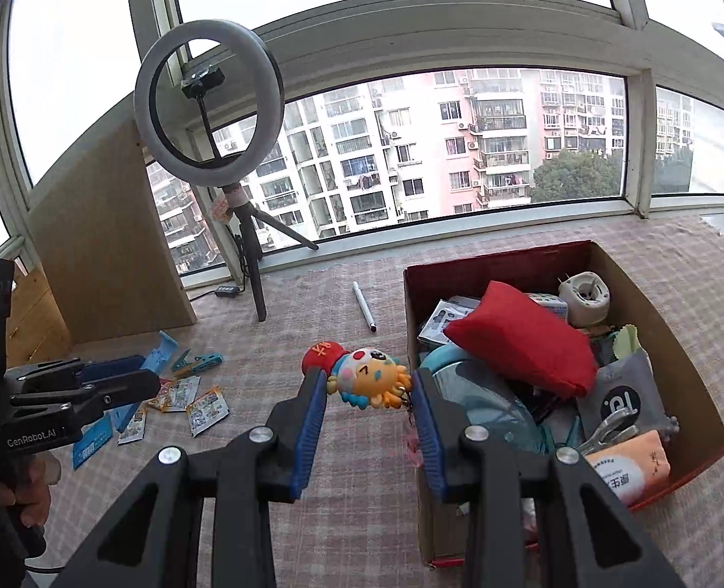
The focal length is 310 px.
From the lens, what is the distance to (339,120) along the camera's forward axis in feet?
1.583

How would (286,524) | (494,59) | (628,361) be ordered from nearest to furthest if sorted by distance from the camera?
(628,361) < (286,524) < (494,59)

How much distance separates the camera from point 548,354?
19.0 cm

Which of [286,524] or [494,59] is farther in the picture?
[494,59]

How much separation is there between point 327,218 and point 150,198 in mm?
347

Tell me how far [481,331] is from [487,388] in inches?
1.72

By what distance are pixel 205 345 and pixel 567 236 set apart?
67.5 cm

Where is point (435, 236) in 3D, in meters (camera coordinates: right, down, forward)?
(0.136, -0.106, 0.561)

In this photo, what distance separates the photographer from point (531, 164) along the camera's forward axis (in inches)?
19.82

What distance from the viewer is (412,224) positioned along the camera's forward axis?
0.593 m

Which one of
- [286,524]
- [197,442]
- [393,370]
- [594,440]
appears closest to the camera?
[393,370]

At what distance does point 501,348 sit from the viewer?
0.665ft

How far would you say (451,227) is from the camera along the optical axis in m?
0.563

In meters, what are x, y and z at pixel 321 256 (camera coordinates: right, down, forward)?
(-0.078, -0.071, 0.594)

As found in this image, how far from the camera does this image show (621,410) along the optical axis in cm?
15.6

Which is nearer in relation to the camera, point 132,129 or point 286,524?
point 286,524

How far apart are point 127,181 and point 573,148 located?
2.811 ft

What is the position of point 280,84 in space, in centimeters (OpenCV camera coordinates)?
(-9.7, -24.7, 30.0)

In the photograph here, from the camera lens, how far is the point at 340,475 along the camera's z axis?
26.5 cm

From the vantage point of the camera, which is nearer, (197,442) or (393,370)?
(393,370)

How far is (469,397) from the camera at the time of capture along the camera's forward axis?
0.616ft

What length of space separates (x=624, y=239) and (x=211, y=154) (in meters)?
0.798

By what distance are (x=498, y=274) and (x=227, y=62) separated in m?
0.495
